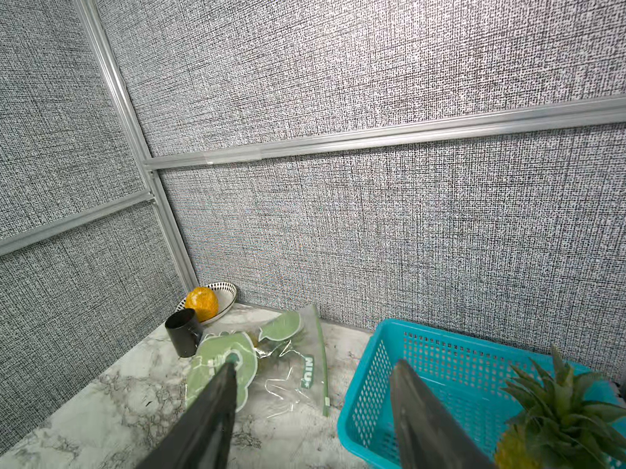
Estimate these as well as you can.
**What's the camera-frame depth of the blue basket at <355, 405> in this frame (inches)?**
18

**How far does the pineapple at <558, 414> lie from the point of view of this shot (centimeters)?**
28

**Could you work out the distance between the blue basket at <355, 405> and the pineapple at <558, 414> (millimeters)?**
270

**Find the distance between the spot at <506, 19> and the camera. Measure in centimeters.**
39

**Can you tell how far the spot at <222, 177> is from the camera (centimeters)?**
78

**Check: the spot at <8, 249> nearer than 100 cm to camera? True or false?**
True

